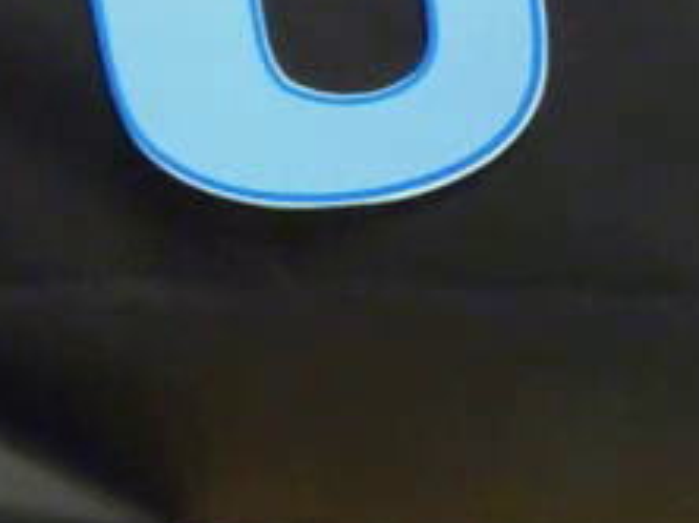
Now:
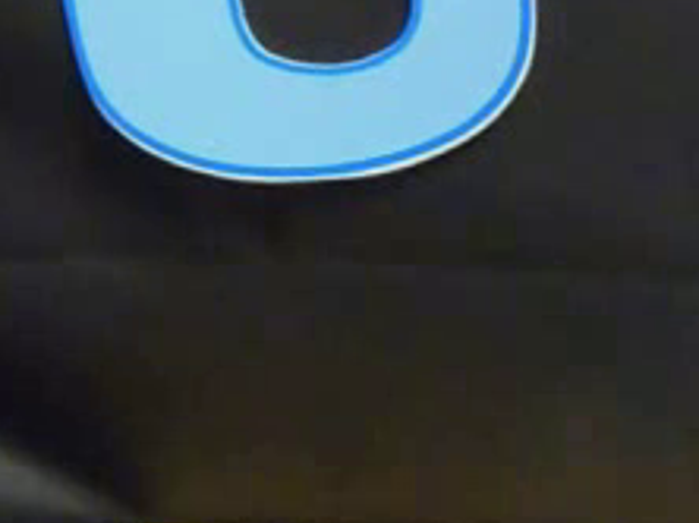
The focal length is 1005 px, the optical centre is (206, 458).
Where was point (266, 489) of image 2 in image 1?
[298, 503]
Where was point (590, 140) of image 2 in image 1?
[601, 163]
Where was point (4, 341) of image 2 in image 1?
[44, 362]
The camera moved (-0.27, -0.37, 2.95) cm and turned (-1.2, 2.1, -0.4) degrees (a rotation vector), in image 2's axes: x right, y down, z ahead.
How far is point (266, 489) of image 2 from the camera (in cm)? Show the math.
Same point in image 1: (298, 503)
Lens distortion: small
With the camera's turn undone = (298, 503) rotated by (1.2, -2.1, 0.4) degrees = (261, 482)
Disparity in y = 482 - 489 = -7 px, too small to triangulate
Estimated depth ≈ 79.1 cm
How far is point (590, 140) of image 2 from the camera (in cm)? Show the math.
Same point in image 1: (601, 163)
Lens distortion: too large to triangulate
Estimated depth ≈ 56.4 cm
